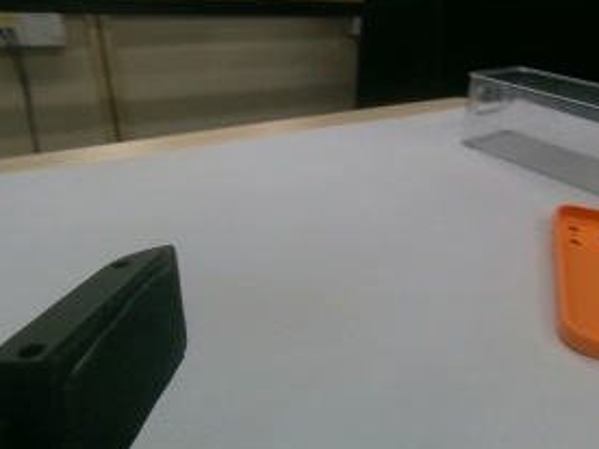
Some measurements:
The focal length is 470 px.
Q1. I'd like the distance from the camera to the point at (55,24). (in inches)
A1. around 49.6 in

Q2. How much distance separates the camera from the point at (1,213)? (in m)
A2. around 0.325 m

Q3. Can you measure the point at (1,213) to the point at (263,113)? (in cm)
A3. around 147.2 cm

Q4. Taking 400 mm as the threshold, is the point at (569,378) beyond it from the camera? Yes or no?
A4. no

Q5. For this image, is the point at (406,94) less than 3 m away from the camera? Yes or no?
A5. yes

